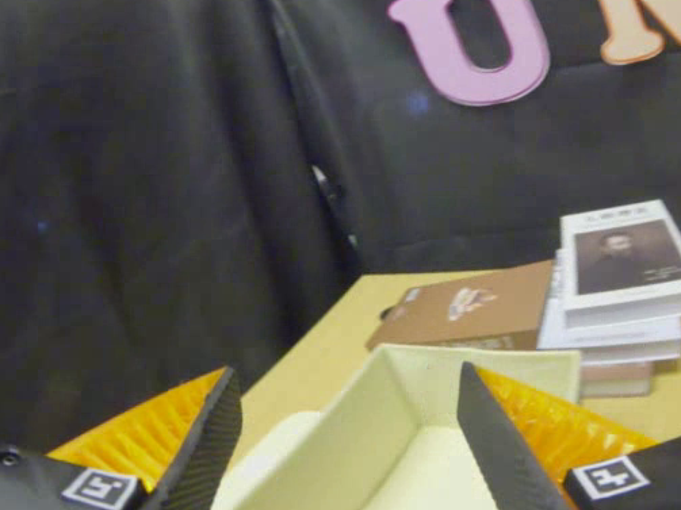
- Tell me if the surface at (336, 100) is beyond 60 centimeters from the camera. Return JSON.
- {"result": true}
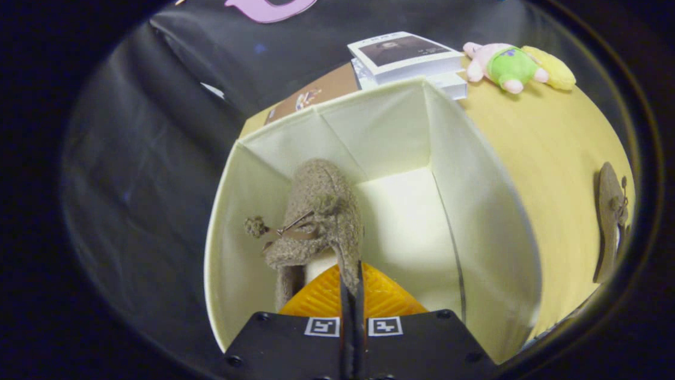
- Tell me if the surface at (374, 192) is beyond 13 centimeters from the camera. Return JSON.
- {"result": true}
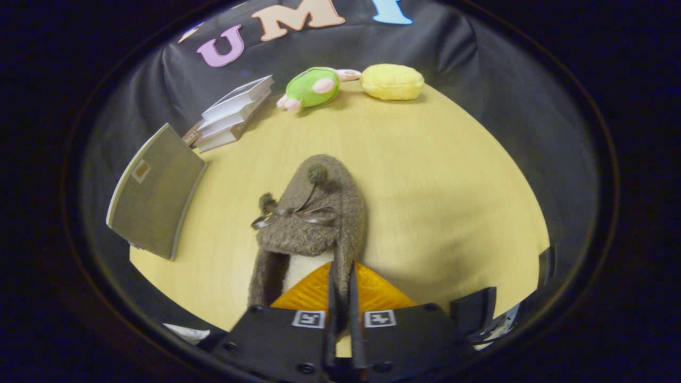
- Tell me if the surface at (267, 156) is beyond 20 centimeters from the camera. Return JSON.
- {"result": true}
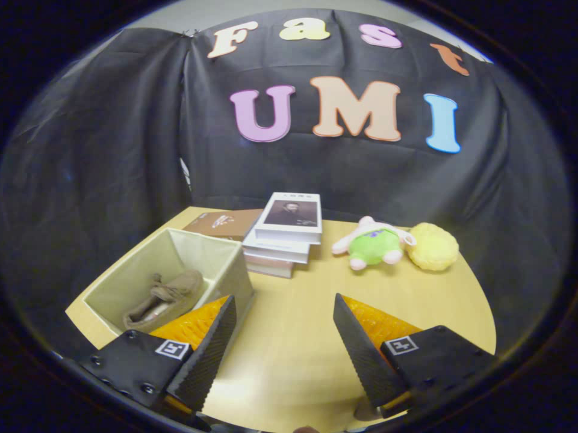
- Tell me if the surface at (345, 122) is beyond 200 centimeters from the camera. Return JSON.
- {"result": false}
